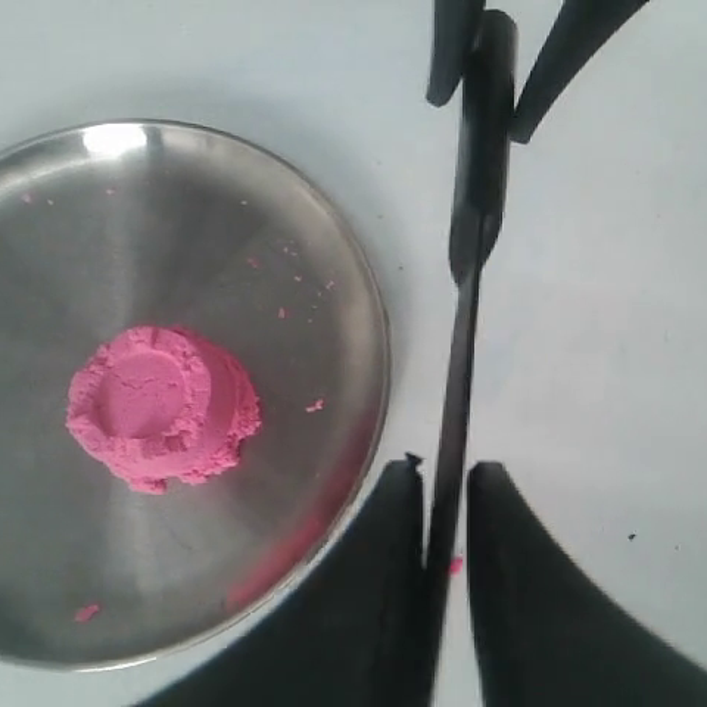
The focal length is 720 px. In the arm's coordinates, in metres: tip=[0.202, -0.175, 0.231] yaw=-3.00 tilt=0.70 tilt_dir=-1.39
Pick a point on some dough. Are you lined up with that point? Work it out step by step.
Dough: pixel (158, 404)
Going straight down, the gripper lands at: (457, 556)
Gap right in the picture ≈ -0.131 m
Gap up in the picture ≈ 0.063 m
Picture right, in the arm's axes = (cos(yaw), sin(yaw)) = (cos(-3.00), sin(-3.00)) = (-0.990, -0.141)
Picture up, in the arm's axes = (-sin(yaw), cos(yaw)) = (0.141, -0.990)
Move = gap right * picture right + gap up * picture up = -0.131 * (-0.990, -0.141) + 0.063 * (0.141, -0.990) = (0.139, -0.044) m
New position = tip + move = (0.202, -0.175) + (0.139, -0.044) = (0.341, -0.219) m
Length of the move = sqrt(0.139^2 + (-0.044)^2) = 0.146 m
Lined up (within 0.02 m)? 0.146 >= 0.02, so no
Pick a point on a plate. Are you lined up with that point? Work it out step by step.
Plate: pixel (55, 220)
Going straight down, the gripper lands at: (457, 556)
Gap right in the picture ≈ -0.209 m
Gap up in the picture ≈ 0.168 m
Picture right, in the arm's axes = (cos(yaw), sin(yaw)) = (cos(-3.00), sin(-3.00)) = (-0.990, -0.141)
Picture up, in the arm's axes = (-sin(yaw), cos(yaw)) = (0.141, -0.990)
Move = gap right * picture right + gap up * picture up = -0.209 * (-0.990, -0.141) + 0.168 * (0.141, -0.990) = (0.231, -0.137) m
New position = tip + move = (0.202, -0.175) + (0.231, -0.137) = (0.433, -0.312) m
Length of the move = sqrt(0.231^2 + (-0.137)^2) = 0.269 m
Lined up (within 0.02 m)? 0.269 >= 0.02, so no
